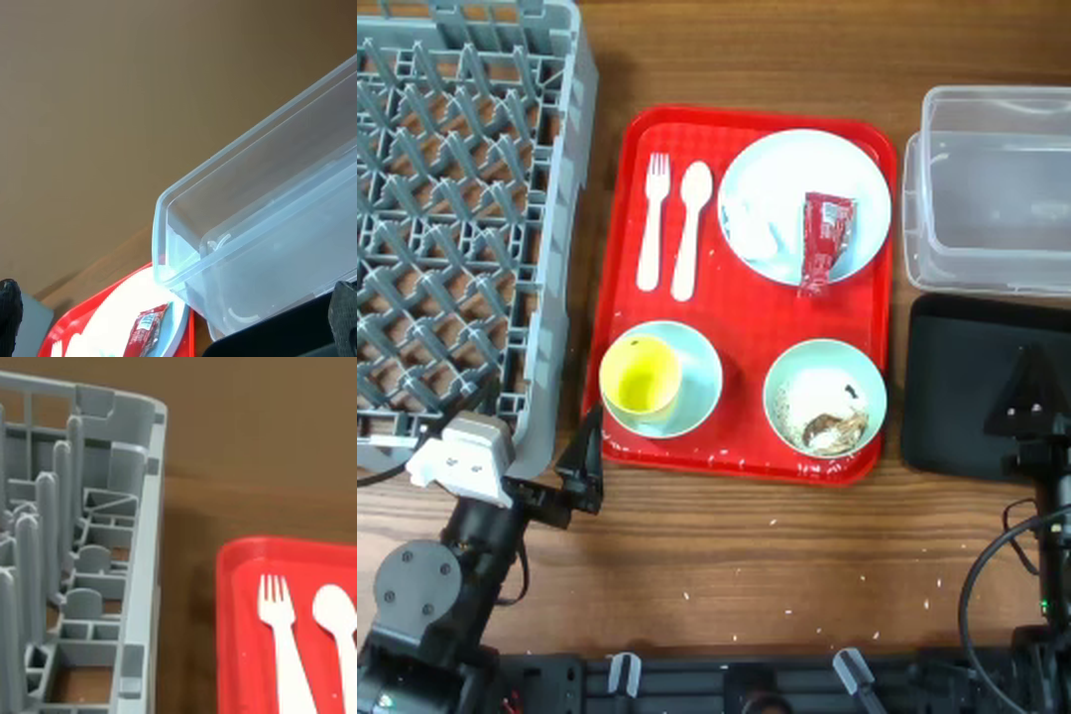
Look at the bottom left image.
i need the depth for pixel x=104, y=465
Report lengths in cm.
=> 52.7 cm, roughly.
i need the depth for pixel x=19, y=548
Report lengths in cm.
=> 32.8 cm, roughly.
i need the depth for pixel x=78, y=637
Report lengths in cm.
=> 37.7 cm, roughly.
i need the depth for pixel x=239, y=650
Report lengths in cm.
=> 38.5 cm, roughly.
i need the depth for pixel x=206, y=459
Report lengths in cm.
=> 62.4 cm, roughly.
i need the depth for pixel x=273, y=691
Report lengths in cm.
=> 35.2 cm, roughly.
